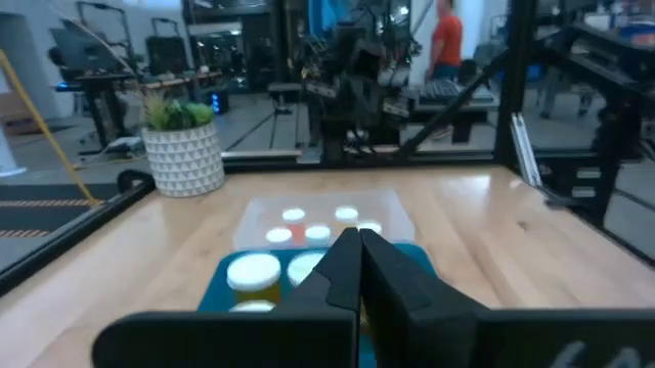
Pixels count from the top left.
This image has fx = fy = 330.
Question: the white cap located at [253, 270] how wide
Report lengths in inches. Return JSON.
Answer: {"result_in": 1.7}

Question: Tell me how far into the scene the white cap located at [253, 270] sits, measured from the camera. Report lengths in inches. Return JSON.
Answer: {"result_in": 11.0}

